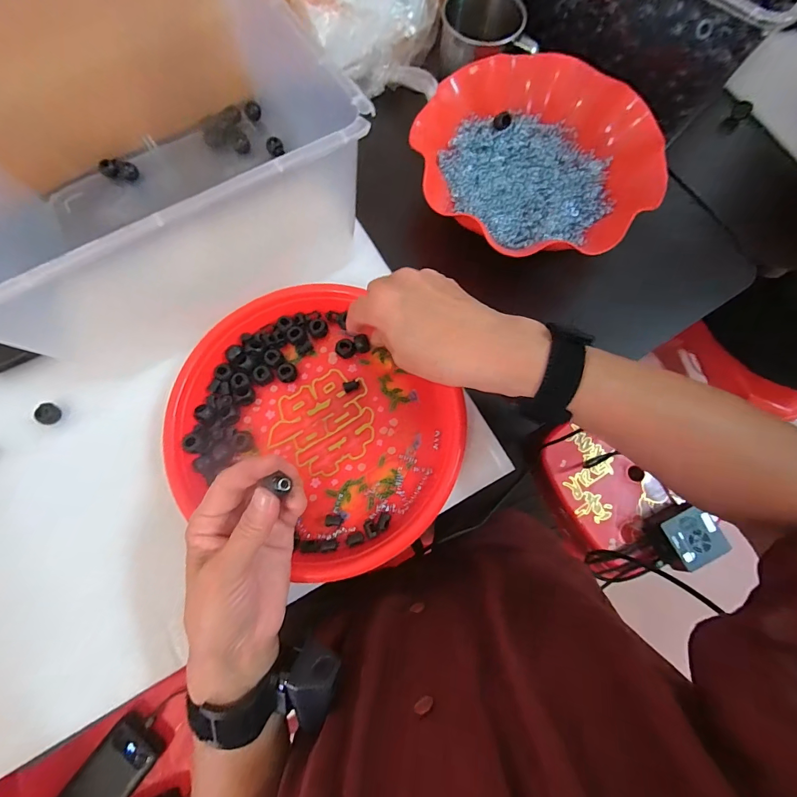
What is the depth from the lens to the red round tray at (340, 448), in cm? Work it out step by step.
Opposite edges: (161, 436), (466, 436)
Actual size across the view ≈ 25.8 cm
Size in pixels = 466 - 161 = 305 px
Focal length ≈ 380 px
Distance from the camera = focal length · actual size / size in pixels = 380 · 25.8 / 305 = 32.1 cm
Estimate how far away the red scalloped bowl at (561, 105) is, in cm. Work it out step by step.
Opposite edges: (409, 144), (665, 144)
Actual size across the view ≈ 25.5 cm
Size in pixels = 665 - 409 = 256 px
Distance from the camera = focal length · actual size / size in pixels = 380 · 25.5 / 256 = 37.9 cm
